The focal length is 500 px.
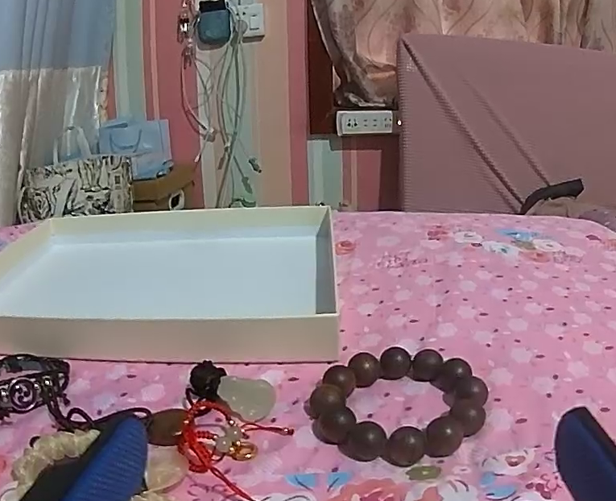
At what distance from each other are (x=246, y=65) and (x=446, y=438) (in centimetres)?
115.0

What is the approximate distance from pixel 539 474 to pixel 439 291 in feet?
0.64

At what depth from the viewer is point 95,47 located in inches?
45.86

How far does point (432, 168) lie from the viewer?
1130mm

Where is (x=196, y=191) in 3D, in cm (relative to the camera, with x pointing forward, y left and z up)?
(129.4, 29.8, 15.7)

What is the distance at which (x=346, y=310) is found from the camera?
0.37m

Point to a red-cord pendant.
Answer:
(219, 437)

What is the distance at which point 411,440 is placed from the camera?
0.710 ft

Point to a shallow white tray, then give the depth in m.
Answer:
(138, 337), 0.303 m

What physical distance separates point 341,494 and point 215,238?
359 millimetres

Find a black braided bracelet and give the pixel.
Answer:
(22, 386)

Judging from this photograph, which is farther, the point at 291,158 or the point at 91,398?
the point at 291,158

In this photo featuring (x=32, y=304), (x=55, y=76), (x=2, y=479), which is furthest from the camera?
(x=55, y=76)

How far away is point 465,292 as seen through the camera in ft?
1.22

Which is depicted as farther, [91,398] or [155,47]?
[155,47]

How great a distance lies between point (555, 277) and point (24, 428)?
416mm

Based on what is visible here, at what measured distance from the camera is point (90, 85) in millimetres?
1200

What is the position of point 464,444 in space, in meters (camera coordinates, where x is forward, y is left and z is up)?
(0.226, -0.077, -0.097)

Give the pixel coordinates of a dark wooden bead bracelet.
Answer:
[398, 407]

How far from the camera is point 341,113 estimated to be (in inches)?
47.42

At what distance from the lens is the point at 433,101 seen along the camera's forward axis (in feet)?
3.64
